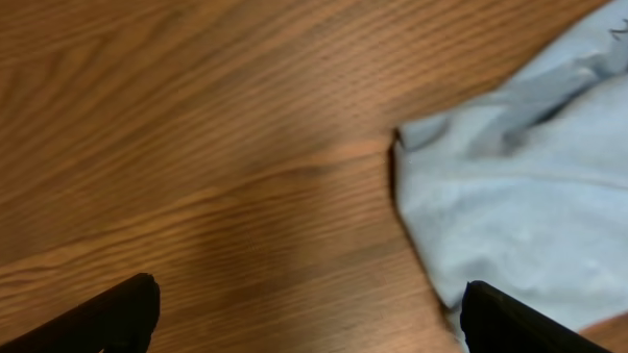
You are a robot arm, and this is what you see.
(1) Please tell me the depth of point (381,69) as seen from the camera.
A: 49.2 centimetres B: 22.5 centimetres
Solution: B: 22.5 centimetres
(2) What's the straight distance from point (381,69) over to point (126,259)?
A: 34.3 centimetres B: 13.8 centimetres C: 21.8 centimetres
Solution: C: 21.8 centimetres
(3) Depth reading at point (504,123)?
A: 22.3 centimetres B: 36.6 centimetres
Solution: A: 22.3 centimetres
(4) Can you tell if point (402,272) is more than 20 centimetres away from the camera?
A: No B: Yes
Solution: B: Yes
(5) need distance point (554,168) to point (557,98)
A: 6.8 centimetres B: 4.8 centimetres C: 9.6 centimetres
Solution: B: 4.8 centimetres
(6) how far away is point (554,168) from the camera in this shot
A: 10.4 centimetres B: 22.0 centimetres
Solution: B: 22.0 centimetres
